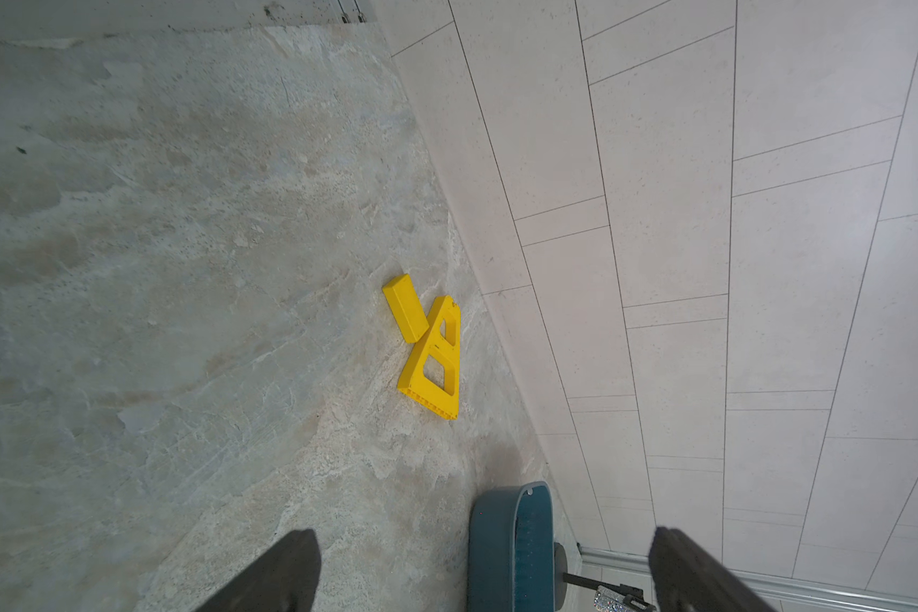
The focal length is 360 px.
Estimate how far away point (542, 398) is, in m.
0.685
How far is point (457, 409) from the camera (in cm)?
41.7
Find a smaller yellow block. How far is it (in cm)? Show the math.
Pixel: (403, 300)
Endpoints: (394, 278), (419, 338)
Apparent size = √((419 − 394)² + (338 − 278)²) = 65 px
Real size ≈ 6.1 cm
Depth = focal length × real size ÷ apparent size = 360 × 6.1 ÷ 65 = 33.8 cm
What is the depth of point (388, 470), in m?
0.329
